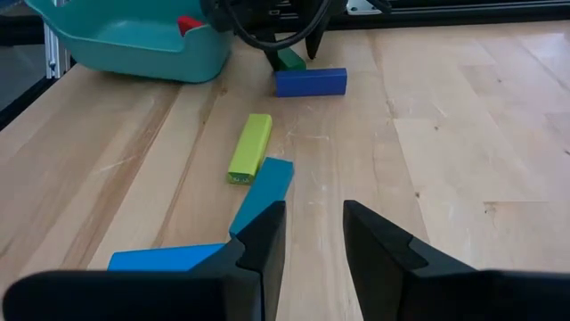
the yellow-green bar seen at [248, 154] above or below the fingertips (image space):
above
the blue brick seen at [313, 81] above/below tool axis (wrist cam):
up by 2.8 centimetres
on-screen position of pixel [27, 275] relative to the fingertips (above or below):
below
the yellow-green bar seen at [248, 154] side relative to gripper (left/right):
left
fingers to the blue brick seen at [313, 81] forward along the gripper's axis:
22.2 centimetres
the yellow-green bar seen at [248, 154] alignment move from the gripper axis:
left by 4.3 centimetres, then down by 2.4 centimetres
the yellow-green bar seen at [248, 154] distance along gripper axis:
13.6 centimetres
